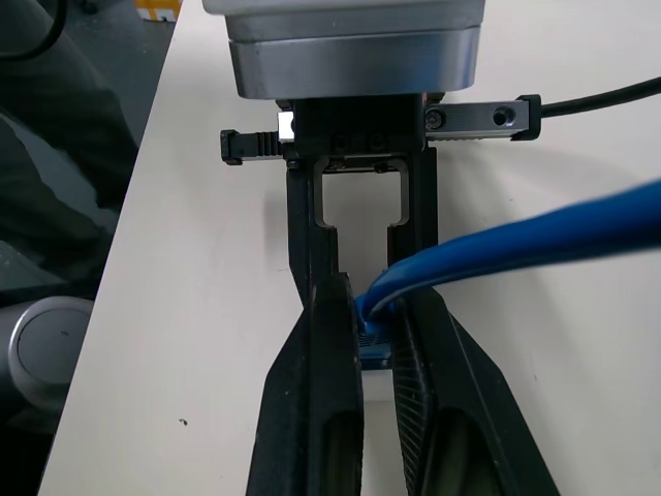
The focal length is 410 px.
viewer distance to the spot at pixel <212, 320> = 160 mm
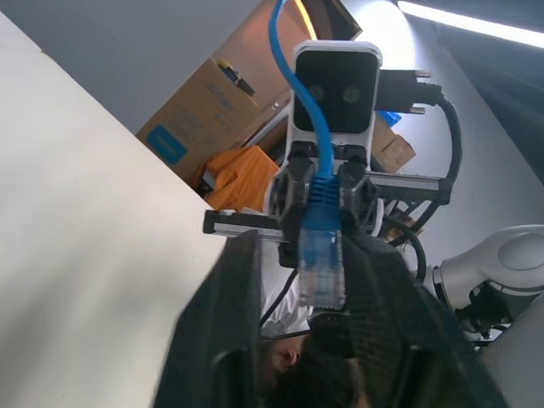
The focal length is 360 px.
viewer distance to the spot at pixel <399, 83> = 179 mm
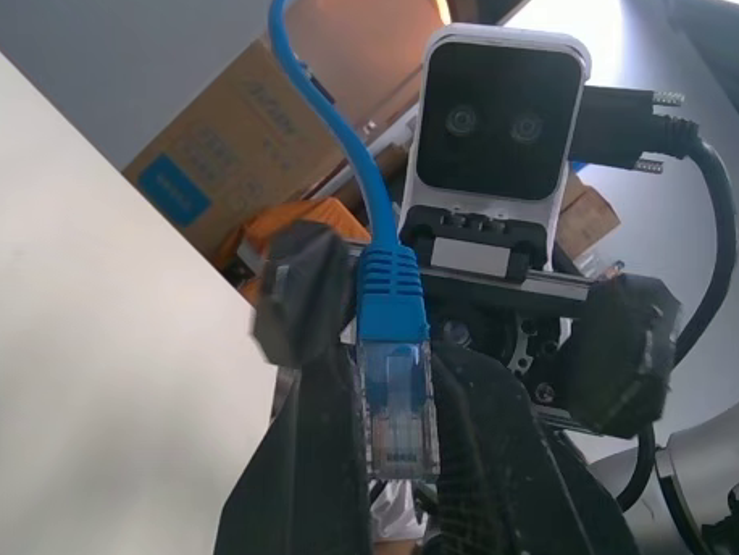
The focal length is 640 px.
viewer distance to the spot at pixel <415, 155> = 184 mm
